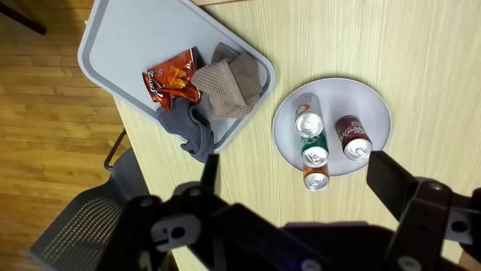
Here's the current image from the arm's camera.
Between the brown cloth at (226,79) and the blue-grey cloth at (184,122), the one closer to the camera is the brown cloth.
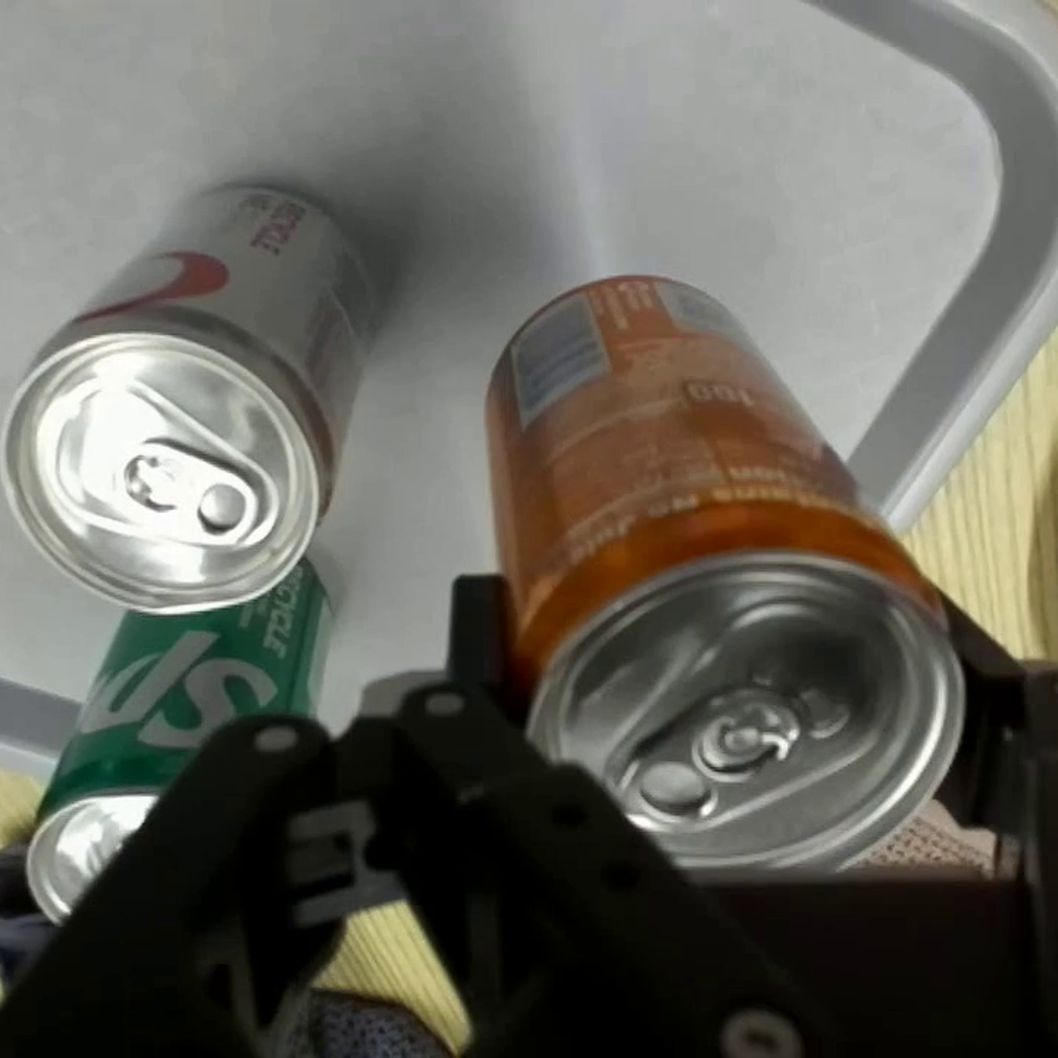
Between the orange can at (735,656) and the silver Diet Coke can at (180,413), the one closer to the camera is the orange can.
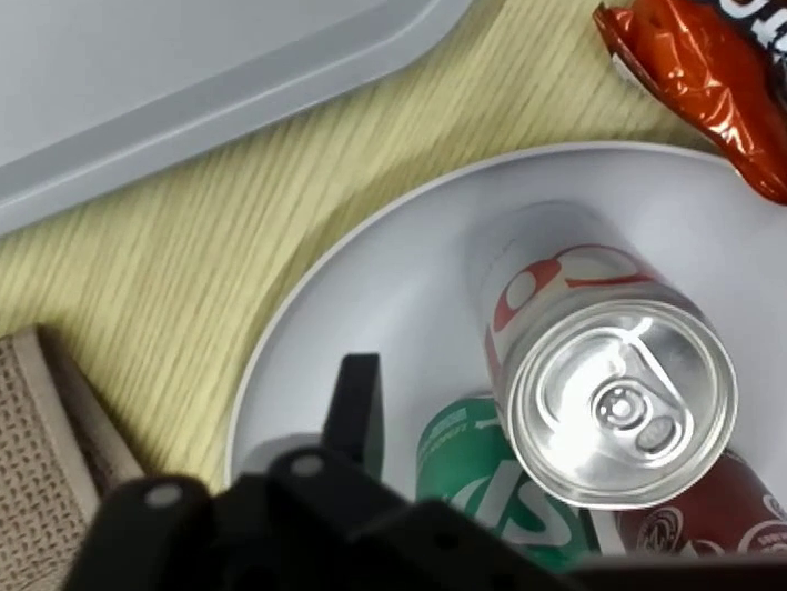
Between the green can at (472,474) and the silver can at (605,356), the one closer to the camera is the silver can.
